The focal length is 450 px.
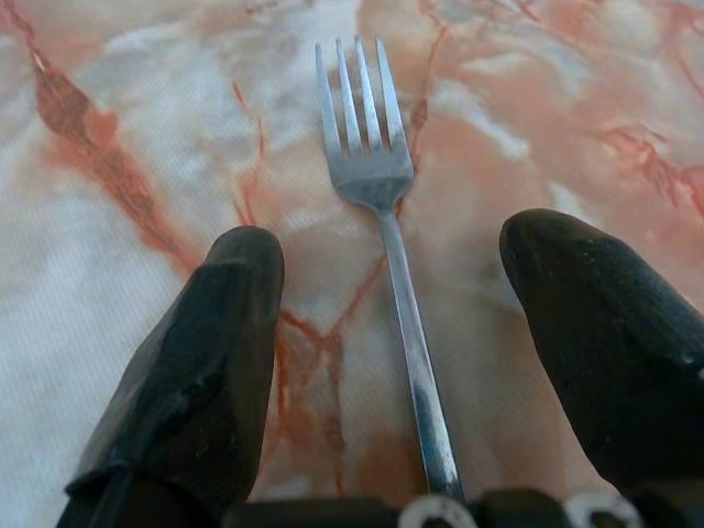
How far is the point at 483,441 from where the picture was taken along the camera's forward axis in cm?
9.5

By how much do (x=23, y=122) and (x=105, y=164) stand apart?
3.5cm

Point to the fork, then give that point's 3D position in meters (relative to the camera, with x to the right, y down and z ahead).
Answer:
(386, 220), at (0.009, -0.012, 0.121)

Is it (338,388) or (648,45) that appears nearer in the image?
(338,388)

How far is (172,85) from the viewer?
151mm

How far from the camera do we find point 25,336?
11.4 centimetres

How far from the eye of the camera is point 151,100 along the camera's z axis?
14.8 cm

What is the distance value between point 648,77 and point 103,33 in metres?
0.20

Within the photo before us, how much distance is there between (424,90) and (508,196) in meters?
0.05

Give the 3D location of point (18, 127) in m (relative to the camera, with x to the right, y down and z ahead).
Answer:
(-0.109, -0.045, 0.142)

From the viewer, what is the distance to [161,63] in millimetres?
156

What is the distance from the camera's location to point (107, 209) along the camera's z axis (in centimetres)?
12.8

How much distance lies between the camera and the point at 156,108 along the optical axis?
0.15 metres

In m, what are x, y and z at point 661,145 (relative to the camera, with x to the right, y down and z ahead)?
(0.098, -0.038, 0.138)

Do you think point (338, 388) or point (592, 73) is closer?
point (338, 388)

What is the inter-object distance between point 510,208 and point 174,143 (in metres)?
0.11

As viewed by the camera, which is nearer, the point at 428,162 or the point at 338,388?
the point at 338,388

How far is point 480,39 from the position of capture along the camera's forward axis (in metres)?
0.17
